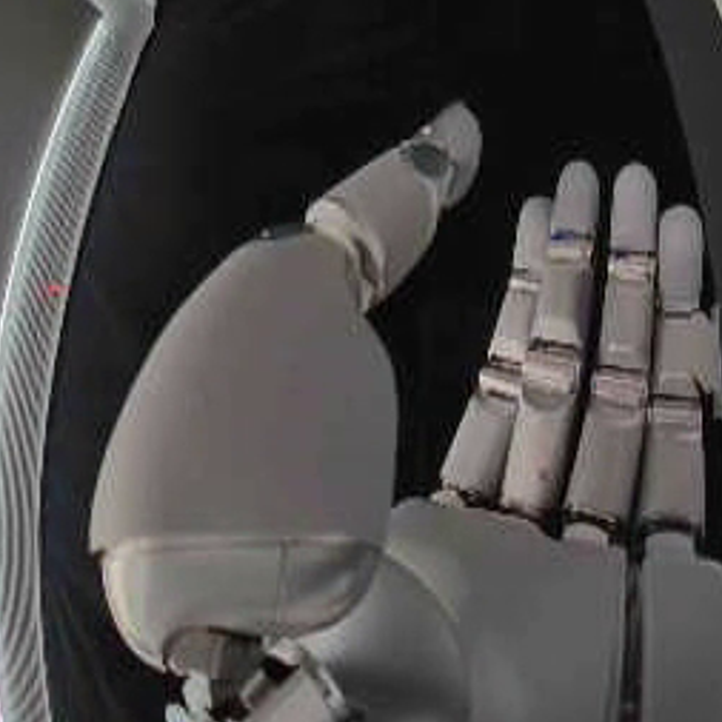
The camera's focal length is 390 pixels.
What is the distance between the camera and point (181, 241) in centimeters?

107.2 centimeters

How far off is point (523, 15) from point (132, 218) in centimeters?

131.3 centimeters

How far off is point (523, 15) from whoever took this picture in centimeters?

63.0 centimeters

